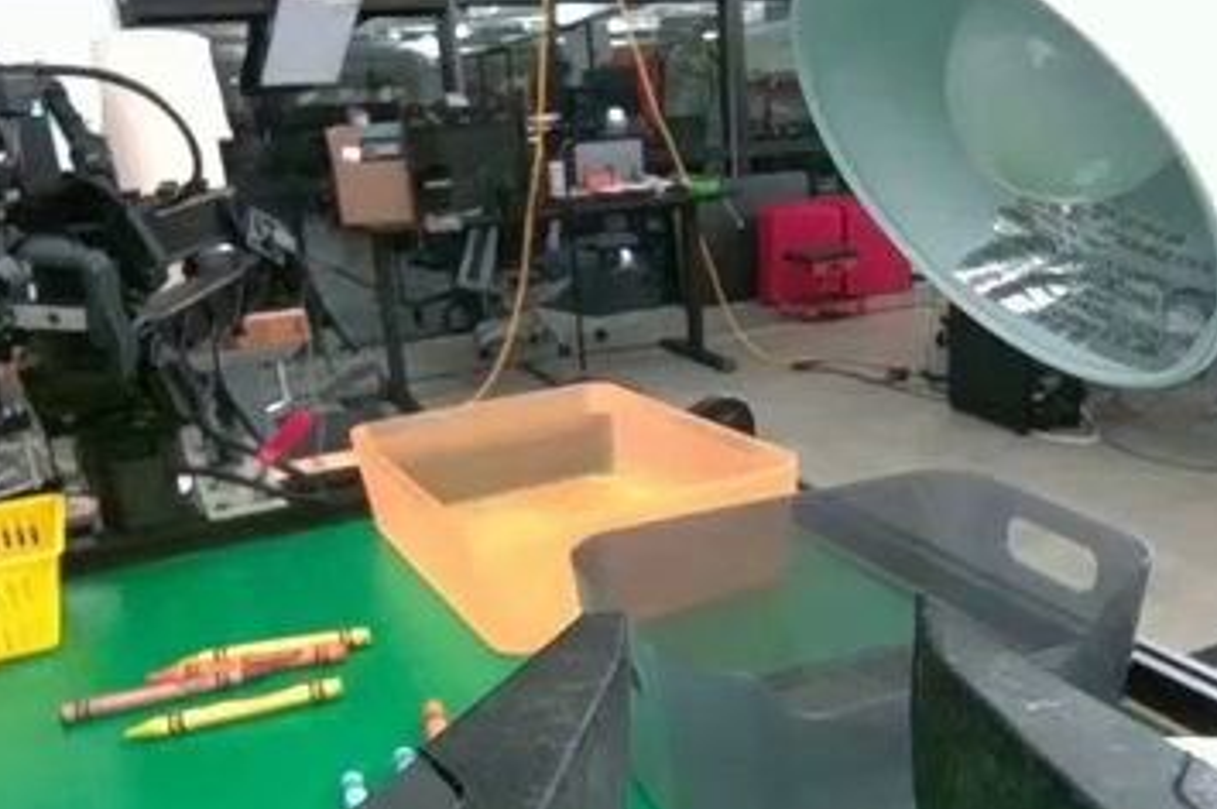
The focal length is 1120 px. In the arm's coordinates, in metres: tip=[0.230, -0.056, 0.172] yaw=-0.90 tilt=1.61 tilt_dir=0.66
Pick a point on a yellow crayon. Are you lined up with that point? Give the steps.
Yellow crayon: pixel (317, 694)
Going straight down, the gripper lands: below the image
Offset right in the image ≈ -0.182 m
Offset up in the image ≈ 0.348 m
Image right, in the arm's axes = (cos(yaw), sin(yaw)) = (cos(-0.90), sin(-0.90)) = (0.622, -0.783)
Image up, in the arm's axes = (-sin(yaw), cos(yaw)) = (0.783, 0.622)
Move = offset right × image right + offset up × image up = -0.182 × (0.622, -0.783) + 0.348 × (0.783, 0.622) = (0.159, 0.359) m
Goal = tip + move = (0.230, -0.056) + (0.159, 0.359) = (0.389, 0.303) m
Distance to move = √(0.159² + 0.359²) = 0.393 m
Lined up (within 0.02 m)? 0.393 ≥ 0.02, so no
